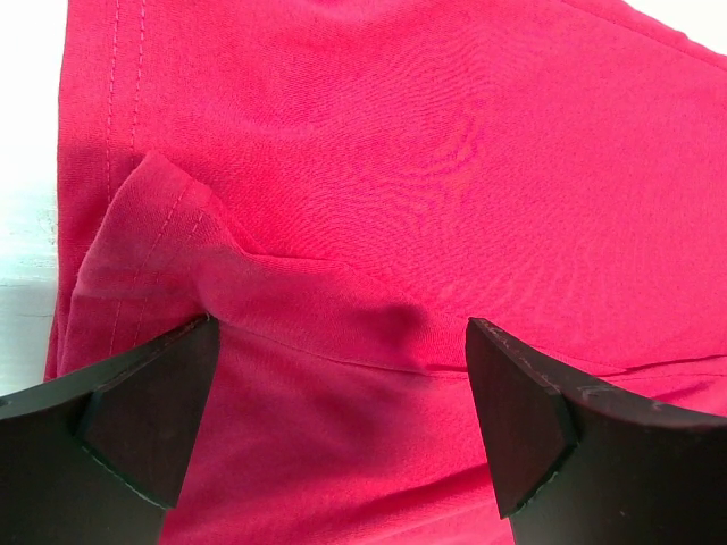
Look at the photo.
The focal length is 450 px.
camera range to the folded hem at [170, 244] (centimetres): 12.7
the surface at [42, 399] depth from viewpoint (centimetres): 7.9
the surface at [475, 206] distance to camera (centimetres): 18.1
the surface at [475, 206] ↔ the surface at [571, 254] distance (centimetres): 6.0
